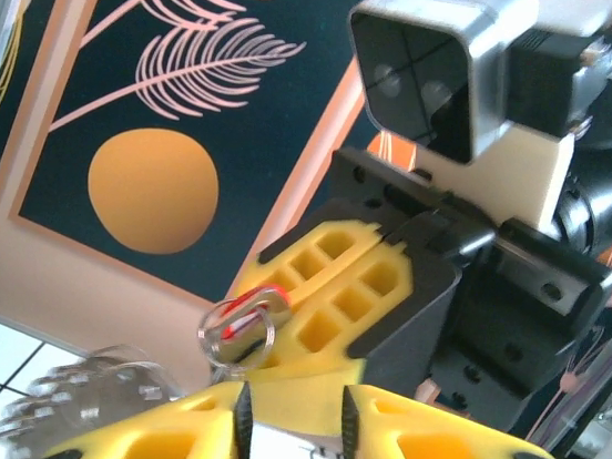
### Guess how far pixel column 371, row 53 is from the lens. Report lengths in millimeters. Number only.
126

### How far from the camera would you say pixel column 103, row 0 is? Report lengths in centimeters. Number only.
52.7

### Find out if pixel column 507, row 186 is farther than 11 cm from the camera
Yep

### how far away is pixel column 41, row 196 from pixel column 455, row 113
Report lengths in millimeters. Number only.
617

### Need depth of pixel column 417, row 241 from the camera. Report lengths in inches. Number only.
5.3

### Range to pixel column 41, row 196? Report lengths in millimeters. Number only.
585

